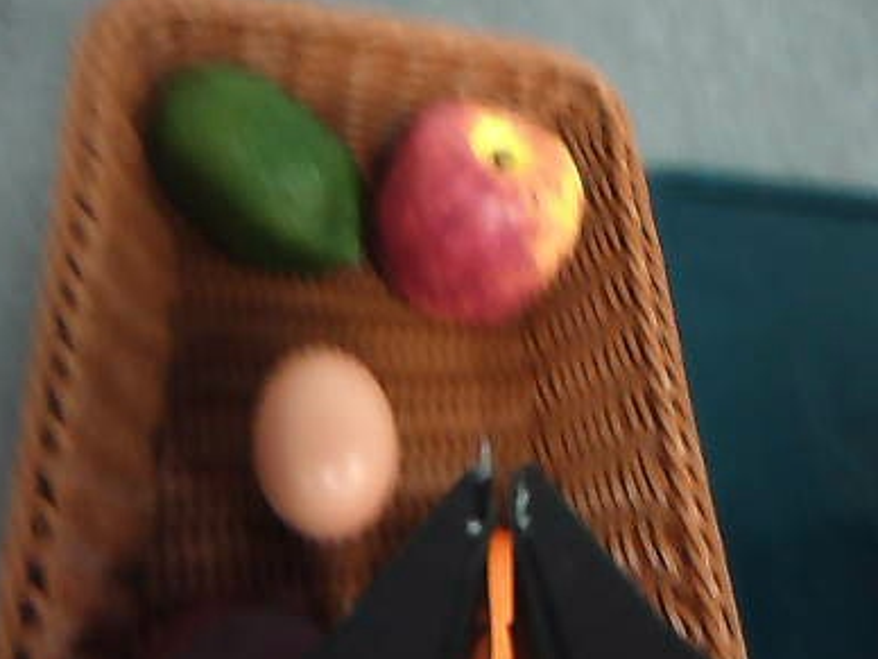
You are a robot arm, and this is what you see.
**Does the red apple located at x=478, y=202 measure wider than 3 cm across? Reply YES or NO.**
YES

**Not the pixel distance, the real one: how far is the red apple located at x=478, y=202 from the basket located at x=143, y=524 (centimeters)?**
~14.0 cm

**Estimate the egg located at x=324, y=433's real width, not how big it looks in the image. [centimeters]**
~4.2 cm

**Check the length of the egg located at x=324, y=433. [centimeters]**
~5.9 cm

